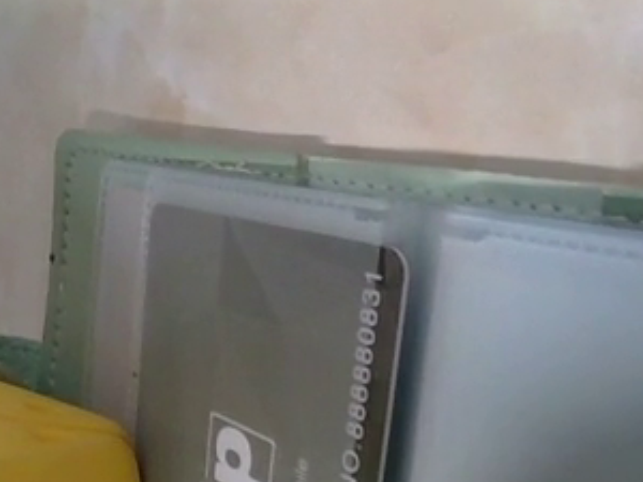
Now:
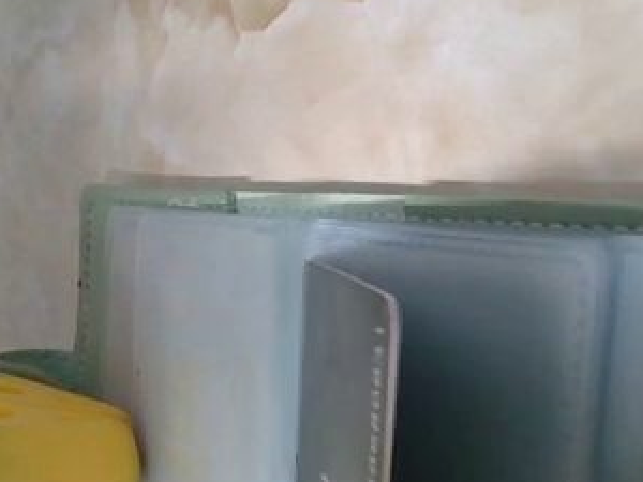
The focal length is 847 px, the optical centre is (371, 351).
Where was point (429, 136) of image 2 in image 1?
[641, 112]
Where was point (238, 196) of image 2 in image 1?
[313, 162]
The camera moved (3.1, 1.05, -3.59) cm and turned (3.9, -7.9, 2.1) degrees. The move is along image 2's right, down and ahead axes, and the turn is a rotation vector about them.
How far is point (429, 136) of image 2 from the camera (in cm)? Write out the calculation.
Match in image 1: (641, 112)
Lens distortion: small
Without the rotation = (641, 112) rotated by (-3.9, 7.9, -2.1) degrees = (762, 150)
Parallax in x = 762 - 429 = 333 px
Pixels from centre = 762 - 371 = 391 px
Depth = (focal length · move right - pixels from centre · move ahead) / parallax = (847 · 3.1 - 391 · (-3.59)) / 333 = (2625.7 - (-1403.69)) / 333 = 4029.39 / 333 = 12.1 cm
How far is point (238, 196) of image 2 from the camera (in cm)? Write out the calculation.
Match in image 1: (313, 162)
Lens distortion: small
Without the rotation = (313, 162) rotated by (-3.9, 7.9, -2.1) degrees = (424, 222)
Parallax in x = 424 - 238 = 186 px
Pixels from centre = 424 - 371 = 53 px
Depth = (focal length · move right - pixels from centre · move ahead) / parallax = (847 · 3.1 - 53 · (-3.59)) / 186 = (2625.7 - (-190.27)) / 186 = 2815.97 / 186 = 15.1 cm
